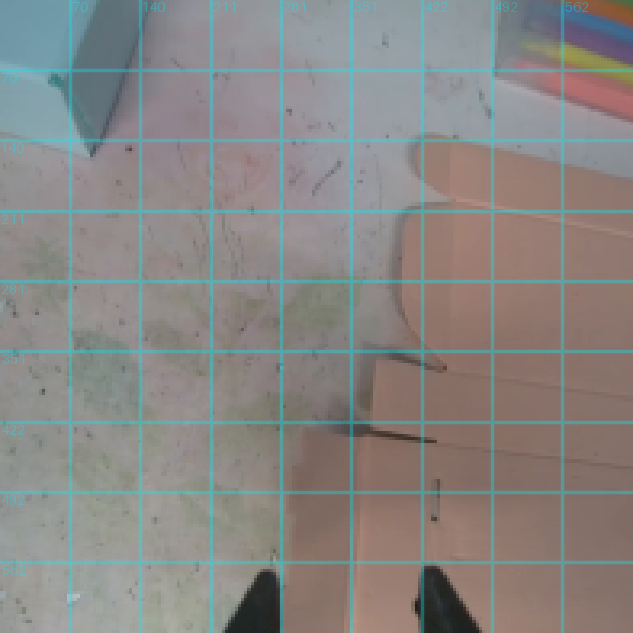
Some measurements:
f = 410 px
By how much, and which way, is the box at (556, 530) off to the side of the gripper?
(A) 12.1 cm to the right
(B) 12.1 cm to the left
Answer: A
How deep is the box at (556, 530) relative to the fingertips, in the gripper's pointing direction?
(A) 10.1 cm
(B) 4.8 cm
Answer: A
